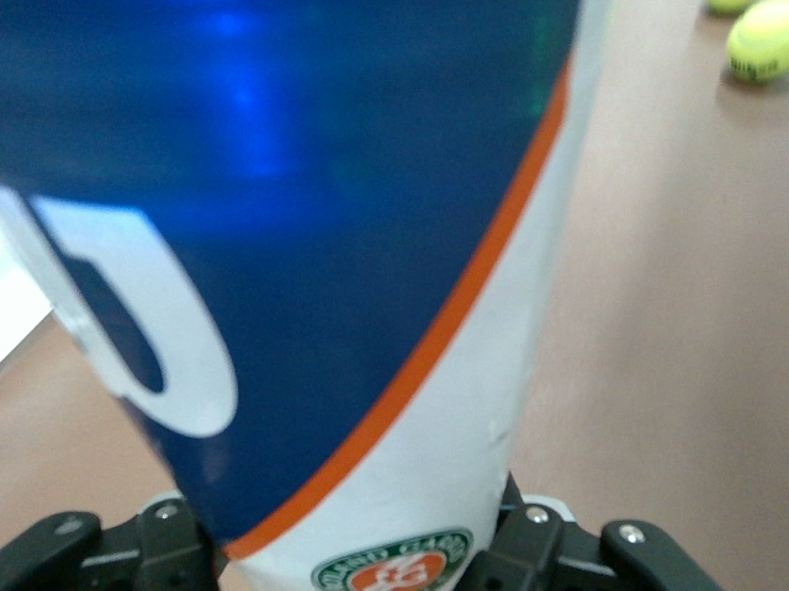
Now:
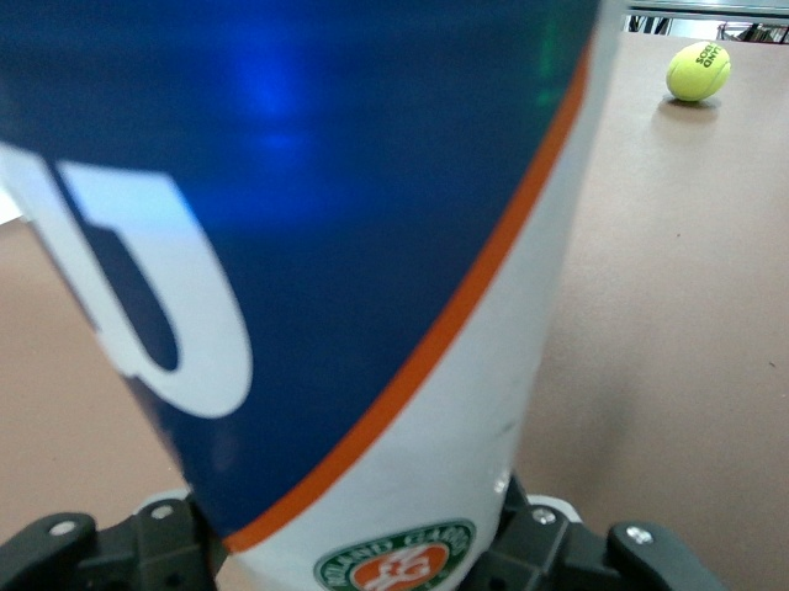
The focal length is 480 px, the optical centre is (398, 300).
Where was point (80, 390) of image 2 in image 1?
hidden
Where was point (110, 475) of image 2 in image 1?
hidden
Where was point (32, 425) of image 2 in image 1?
hidden
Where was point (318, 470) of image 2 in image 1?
moved
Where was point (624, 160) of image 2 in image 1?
[663, 109]
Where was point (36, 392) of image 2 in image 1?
hidden
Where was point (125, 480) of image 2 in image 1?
hidden
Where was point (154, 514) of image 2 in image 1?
on the gripper
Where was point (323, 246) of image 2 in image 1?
moved
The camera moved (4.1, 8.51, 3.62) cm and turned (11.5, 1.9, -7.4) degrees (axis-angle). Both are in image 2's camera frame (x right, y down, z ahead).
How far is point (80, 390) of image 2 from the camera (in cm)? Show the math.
In image 1: hidden, so can't triangulate
Estimated depth ≈ 27.0 cm
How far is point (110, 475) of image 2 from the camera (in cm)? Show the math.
In image 1: hidden, so can't triangulate
Estimated depth ≈ 22.9 cm
